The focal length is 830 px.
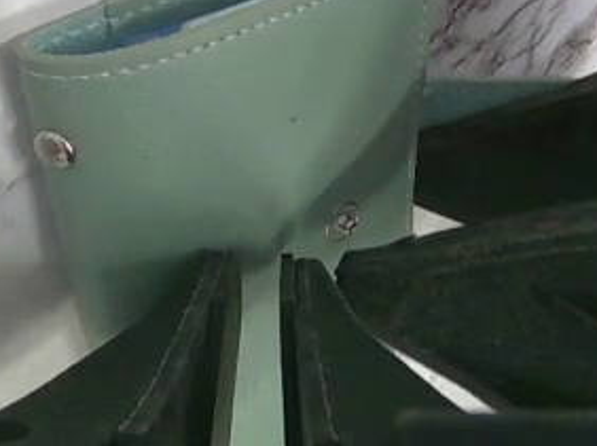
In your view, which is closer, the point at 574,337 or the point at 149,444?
the point at 149,444

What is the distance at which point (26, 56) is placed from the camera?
4.59 inches

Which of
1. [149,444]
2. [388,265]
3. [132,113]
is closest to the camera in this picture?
[149,444]

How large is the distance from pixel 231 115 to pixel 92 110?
0.02 meters

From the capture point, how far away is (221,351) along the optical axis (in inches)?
5.12

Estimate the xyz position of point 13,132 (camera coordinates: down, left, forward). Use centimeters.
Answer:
(-1.4, 4.4, 12.7)

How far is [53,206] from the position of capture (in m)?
0.13

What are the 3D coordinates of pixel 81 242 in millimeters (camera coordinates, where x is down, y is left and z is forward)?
(3, 35, 135)

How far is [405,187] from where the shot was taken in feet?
0.58

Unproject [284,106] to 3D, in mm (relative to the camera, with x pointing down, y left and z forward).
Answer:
(-20, 2, 140)

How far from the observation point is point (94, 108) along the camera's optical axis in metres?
0.12

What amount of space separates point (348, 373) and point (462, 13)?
0.402 feet

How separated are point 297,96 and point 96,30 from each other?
3.5cm

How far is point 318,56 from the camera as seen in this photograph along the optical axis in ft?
0.46

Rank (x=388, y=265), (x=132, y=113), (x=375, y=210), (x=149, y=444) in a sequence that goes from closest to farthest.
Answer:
(x=149, y=444) → (x=132, y=113) → (x=388, y=265) → (x=375, y=210)

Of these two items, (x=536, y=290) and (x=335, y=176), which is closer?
(x=536, y=290)

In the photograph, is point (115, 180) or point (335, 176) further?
point (335, 176)

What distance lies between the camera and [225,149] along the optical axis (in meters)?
0.14

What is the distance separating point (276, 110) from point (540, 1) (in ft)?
0.35

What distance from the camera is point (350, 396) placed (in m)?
0.09

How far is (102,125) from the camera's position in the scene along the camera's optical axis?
0.12 m
